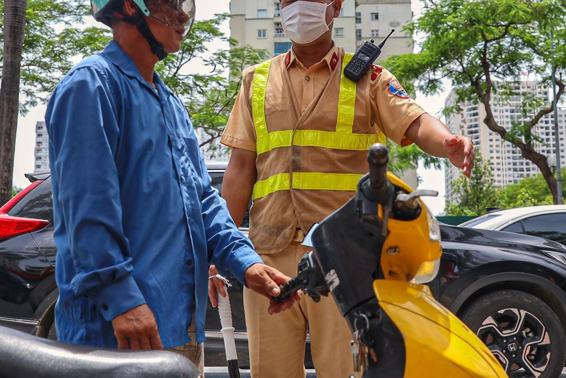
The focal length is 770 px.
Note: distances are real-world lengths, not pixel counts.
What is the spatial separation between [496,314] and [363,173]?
314cm

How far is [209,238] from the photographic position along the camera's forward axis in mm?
2552

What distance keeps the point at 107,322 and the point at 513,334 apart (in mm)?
4288

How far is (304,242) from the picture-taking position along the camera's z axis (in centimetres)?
206

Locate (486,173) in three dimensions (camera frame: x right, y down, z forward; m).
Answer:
(10.72, -0.80, 40.39)

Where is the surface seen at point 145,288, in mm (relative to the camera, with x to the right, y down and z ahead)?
(-391, 282, 2221)

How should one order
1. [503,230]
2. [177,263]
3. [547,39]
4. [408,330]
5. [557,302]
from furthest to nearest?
1. [547,39]
2. [503,230]
3. [557,302]
4. [177,263]
5. [408,330]

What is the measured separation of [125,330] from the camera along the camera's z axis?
6.76 ft

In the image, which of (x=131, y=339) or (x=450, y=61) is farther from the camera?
(x=450, y=61)

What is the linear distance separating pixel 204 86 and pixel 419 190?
71.6 feet

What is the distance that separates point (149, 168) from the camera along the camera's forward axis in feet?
7.48

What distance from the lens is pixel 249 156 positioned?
10.5 feet

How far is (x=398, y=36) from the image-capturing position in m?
64.1

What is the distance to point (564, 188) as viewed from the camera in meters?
54.3

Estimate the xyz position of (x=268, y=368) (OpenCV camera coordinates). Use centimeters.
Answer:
(-5, 66, 288)

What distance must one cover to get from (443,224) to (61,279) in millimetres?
4377

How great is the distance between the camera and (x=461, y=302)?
5.72 m

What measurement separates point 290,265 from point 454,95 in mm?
21695

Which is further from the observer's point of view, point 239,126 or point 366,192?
point 239,126

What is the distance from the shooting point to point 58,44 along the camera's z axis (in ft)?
66.8

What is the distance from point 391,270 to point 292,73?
143cm

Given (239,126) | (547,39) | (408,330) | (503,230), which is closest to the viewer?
(408,330)

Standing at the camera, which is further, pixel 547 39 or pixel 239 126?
pixel 547 39
